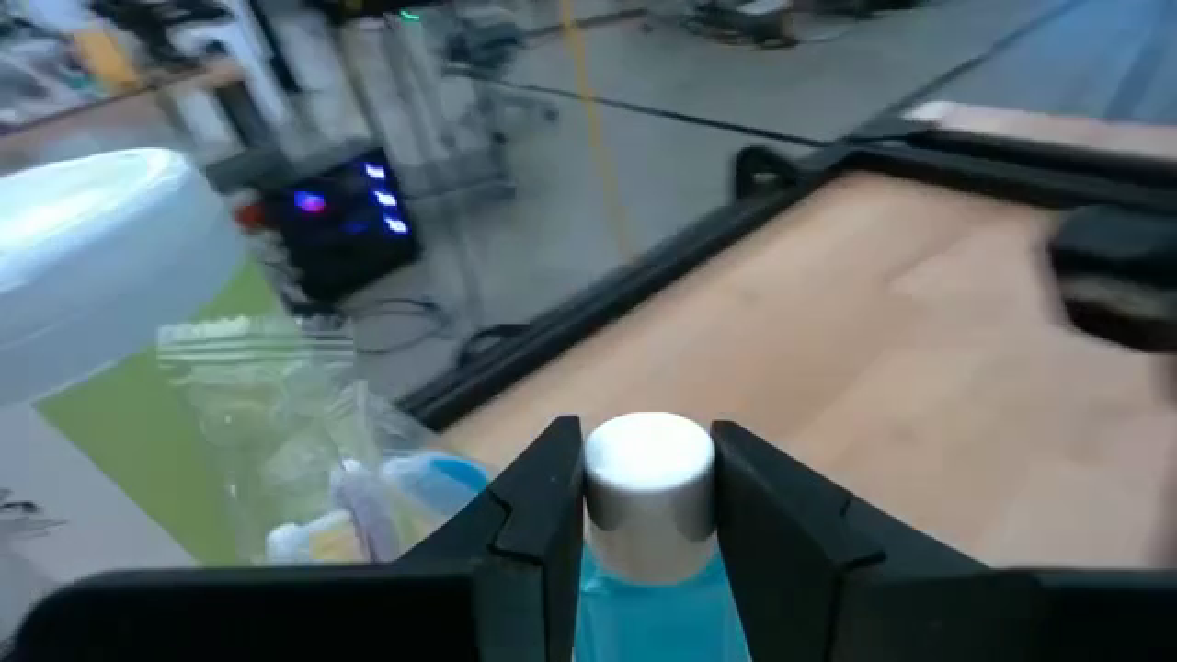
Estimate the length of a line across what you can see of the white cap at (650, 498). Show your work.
True size ≈ 2.8 cm
Edge pixels: (650, 412), (650, 583)
Size in the image = 583 − 412 = 171 px
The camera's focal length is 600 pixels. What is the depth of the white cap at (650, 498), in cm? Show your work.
Depth = focal length × true size / size in the image = 600 × 2.8 / 171 = 9.8 cm
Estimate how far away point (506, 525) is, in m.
0.067
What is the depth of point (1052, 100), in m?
2.607
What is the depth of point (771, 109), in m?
3.167
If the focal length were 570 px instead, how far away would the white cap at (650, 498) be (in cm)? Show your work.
Depth = focal length × true size / size in the image = 570 × 2.8 / 171 = 9.3 cm
